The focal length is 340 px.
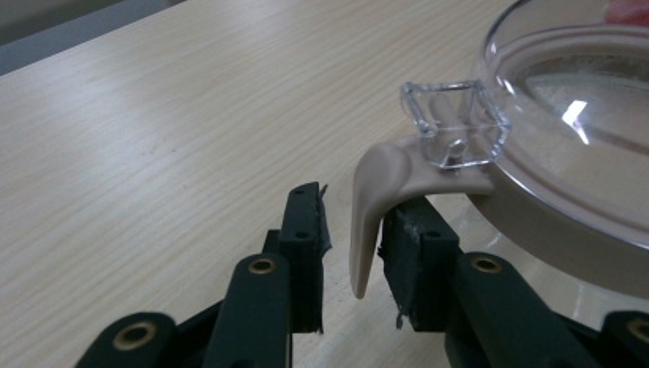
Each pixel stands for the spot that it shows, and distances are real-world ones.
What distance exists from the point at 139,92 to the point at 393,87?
203mm

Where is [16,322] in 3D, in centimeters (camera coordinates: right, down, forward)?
(-14.6, 6.6, 16.1)

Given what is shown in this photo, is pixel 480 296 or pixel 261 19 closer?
pixel 480 296

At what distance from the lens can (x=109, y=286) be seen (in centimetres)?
16.9

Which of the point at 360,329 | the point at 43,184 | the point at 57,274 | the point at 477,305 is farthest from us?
the point at 43,184

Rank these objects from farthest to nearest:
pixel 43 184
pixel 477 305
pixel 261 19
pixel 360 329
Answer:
pixel 261 19, pixel 43 184, pixel 360 329, pixel 477 305

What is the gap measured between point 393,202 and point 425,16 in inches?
11.24

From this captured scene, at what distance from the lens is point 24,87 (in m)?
0.30

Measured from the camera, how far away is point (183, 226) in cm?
18.9

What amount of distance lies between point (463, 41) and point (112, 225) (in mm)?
288

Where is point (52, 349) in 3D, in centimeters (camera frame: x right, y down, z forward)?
(-12.1, 7.4, 15.1)

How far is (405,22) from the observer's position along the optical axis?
1.020 ft

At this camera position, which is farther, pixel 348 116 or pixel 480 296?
pixel 348 116

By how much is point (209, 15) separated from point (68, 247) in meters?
0.28

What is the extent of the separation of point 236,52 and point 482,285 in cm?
29.6

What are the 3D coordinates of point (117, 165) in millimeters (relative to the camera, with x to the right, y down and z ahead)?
(-137, -13, 226)

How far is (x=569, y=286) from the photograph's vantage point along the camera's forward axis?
154 mm

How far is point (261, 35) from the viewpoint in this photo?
0.32m

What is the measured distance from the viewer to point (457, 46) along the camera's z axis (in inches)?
10.96

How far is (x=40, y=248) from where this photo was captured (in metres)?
0.19

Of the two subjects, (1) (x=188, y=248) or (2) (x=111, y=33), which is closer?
(1) (x=188, y=248)

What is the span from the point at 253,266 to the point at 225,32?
31.8 centimetres

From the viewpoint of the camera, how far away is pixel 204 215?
0.19 metres
